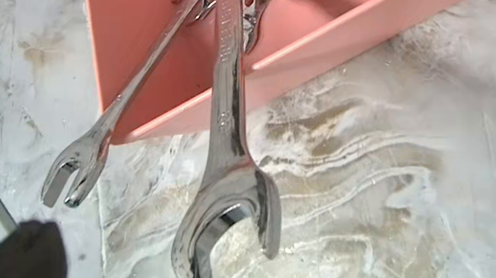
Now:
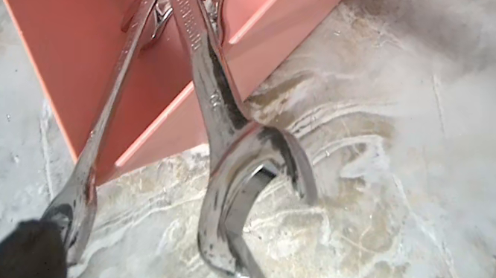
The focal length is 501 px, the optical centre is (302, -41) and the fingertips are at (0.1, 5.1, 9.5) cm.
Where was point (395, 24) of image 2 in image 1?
[445, 59]
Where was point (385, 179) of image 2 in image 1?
[431, 212]
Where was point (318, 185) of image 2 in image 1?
[361, 214]
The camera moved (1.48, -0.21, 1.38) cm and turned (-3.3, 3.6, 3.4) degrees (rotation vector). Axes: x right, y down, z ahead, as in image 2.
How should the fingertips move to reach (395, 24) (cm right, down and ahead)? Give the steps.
Same point in image 1: (445, 59)
Lens distortion: small
Corrected for the turn = (445, 59) rotated by (3.3, -3.6, -3.4) degrees = (415, 20)
Disparity in x = 415 - 395 = 20 px
Pixels from centre = 415 - 302 = 113 px
Depth = (focal length · move right - pixels from centre · move ahead) / disparity = (501 · 1.48 - 113 · 1.38) / 20 = (741.48 - 155.94) / 20 = 585.54 / 20 = 29.3 cm
Right of the camera ≈ 5.4 cm
Down from the camera ≈ 3.5 cm
From the fingertips = (right, down, depth) - fingertips = (5.4, 3.5, 29.3) - (0.1, 5.1, 9.5) = (5.3, -1.6, 19.8) cm
Between the fingers? no
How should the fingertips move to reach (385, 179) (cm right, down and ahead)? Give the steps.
Same point in image 1: (431, 212)
Lens distortion: small
Corrected for the turn = (431, 212) rotated by (3.3, -3.6, -3.4) degrees = (408, 167)
Disparity in x = 408 - 385 = 23 px
Pixels from centre = 408 - 302 = 106 px
Depth = (focal length · move right - pixels from centre · move ahead) / disparity = (501 · 1.48 - 106 · 1.38) / 23 = (741.48 - 146.28) / 23 = 595.2 / 23 = 25.9 cm
Right of the camera ≈ 4.3 cm
Down from the camera ≈ 10.6 cm
From the fingertips = (right, down, depth) - fingertips = (4.3, 10.6, 25.9) - (0.1, 5.1, 9.5) = (4.2, 5.5, 16.4) cm
Between the fingers? no
